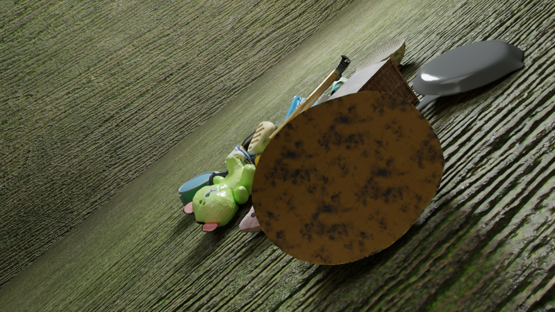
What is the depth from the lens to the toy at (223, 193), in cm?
98.1
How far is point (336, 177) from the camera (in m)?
0.505
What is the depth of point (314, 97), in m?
1.020
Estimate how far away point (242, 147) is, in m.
1.336
